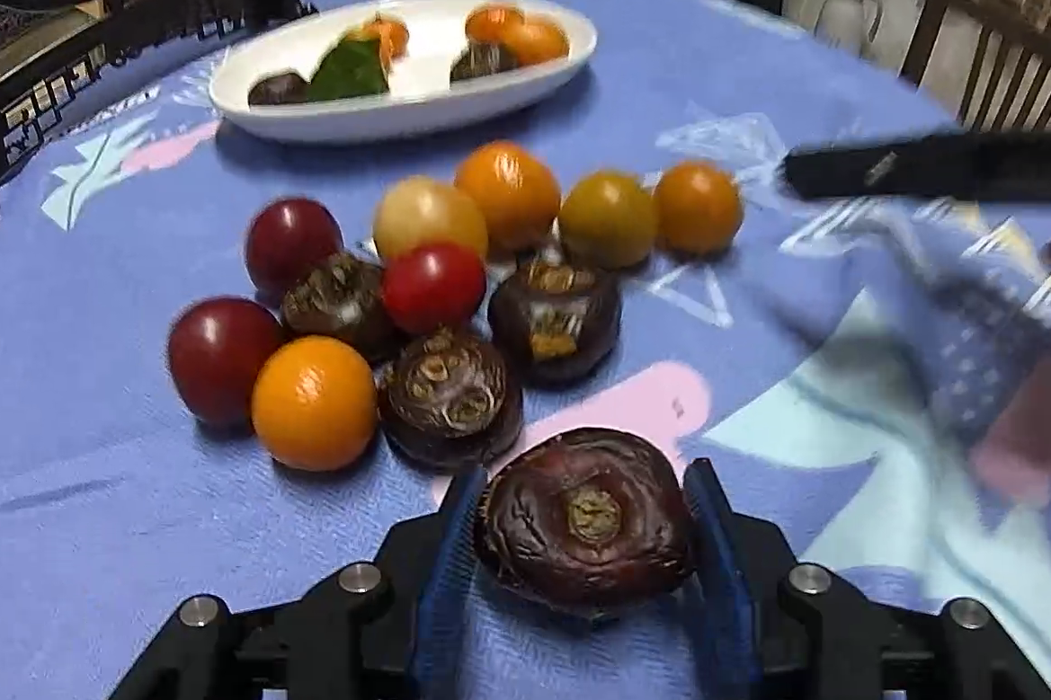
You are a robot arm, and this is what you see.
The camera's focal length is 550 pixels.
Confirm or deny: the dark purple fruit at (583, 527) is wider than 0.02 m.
yes
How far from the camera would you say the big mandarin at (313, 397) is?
About 0.126 m.
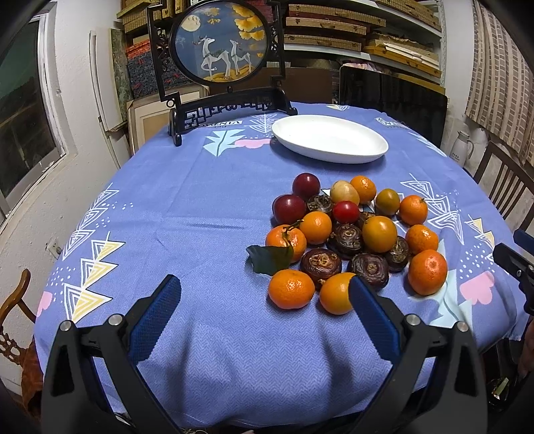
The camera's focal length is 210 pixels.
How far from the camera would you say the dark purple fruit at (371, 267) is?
About 0.173 m.
